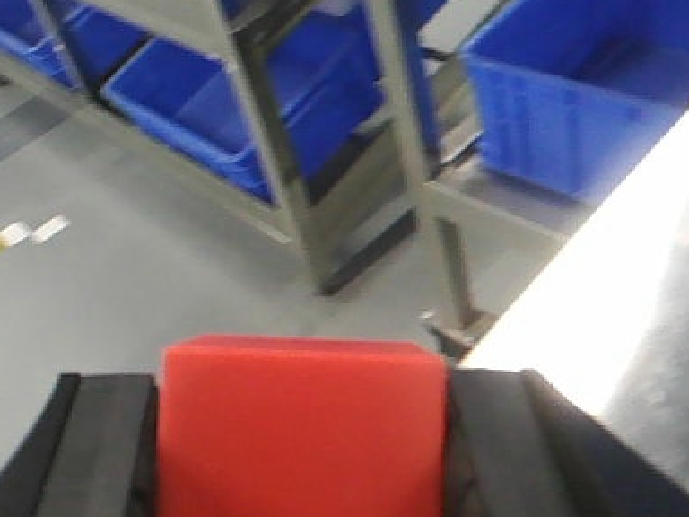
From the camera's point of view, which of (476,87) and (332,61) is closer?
(476,87)

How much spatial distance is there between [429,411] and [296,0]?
1172mm

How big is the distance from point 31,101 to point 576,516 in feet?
7.377

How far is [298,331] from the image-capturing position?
145.2cm

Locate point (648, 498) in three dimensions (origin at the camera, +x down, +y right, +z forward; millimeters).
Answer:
(22, 28, 87)

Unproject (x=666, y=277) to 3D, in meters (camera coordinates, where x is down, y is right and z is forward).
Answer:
(0.008, 0.143, 0.408)

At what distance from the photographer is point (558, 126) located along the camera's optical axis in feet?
3.218

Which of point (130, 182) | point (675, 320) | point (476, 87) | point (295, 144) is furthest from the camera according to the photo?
point (130, 182)

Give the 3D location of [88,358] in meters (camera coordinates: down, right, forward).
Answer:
(0.169, -0.433, 1.503)

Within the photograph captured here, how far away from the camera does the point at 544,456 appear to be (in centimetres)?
9.6

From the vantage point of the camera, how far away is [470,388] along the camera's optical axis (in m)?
0.108

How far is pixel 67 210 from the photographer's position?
1805mm

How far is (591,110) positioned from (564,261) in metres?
0.549

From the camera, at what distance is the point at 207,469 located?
0.348 ft

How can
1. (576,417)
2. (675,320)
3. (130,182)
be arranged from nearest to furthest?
(576,417)
(675,320)
(130,182)

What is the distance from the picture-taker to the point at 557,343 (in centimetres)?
40.1

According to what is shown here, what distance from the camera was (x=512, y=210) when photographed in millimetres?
1027

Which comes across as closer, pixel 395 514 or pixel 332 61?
pixel 395 514

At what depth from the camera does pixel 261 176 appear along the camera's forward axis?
1419 mm

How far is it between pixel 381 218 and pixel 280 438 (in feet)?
4.940

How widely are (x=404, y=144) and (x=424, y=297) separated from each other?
44.1 centimetres

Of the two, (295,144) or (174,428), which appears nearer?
(174,428)

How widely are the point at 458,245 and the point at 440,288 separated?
0.259 feet
